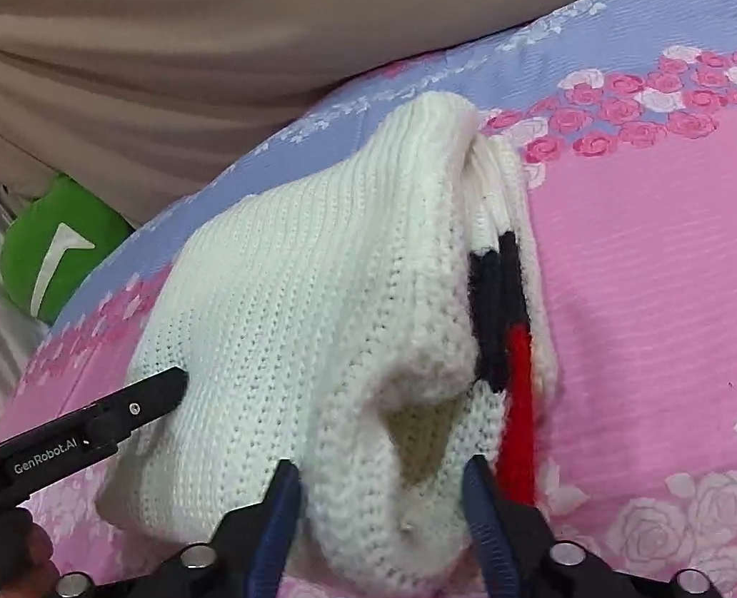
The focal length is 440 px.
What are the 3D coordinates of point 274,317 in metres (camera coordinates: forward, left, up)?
(0.172, 0.037, -0.007)

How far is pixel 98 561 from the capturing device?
0.753 ft

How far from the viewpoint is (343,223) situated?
0.18 meters

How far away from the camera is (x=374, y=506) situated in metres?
0.10

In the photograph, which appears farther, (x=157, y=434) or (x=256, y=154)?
(x=256, y=154)

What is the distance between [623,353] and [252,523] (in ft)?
0.46

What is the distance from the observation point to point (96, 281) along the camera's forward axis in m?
0.70

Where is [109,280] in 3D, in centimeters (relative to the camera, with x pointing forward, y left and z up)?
(64.3, 42.6, 4.4)

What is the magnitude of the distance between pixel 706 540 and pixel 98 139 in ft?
3.02

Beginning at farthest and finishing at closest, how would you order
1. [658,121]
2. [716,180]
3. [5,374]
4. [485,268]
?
[5,374]
[658,121]
[716,180]
[485,268]

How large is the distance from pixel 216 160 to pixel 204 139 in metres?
0.05

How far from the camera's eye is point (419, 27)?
0.47 meters

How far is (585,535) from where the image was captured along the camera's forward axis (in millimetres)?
111

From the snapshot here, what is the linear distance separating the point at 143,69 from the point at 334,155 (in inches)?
15.08

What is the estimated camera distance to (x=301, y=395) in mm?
140

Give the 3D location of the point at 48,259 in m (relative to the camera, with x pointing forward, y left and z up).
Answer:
(0.781, 0.696, 0.114)

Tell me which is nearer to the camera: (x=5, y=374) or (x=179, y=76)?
(x=179, y=76)

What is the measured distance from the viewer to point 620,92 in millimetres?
260

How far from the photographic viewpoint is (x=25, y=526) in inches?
5.08

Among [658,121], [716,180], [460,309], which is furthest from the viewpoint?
[658,121]

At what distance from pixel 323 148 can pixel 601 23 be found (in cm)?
31.8

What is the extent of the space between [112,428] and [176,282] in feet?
0.40

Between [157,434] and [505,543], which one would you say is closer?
[505,543]
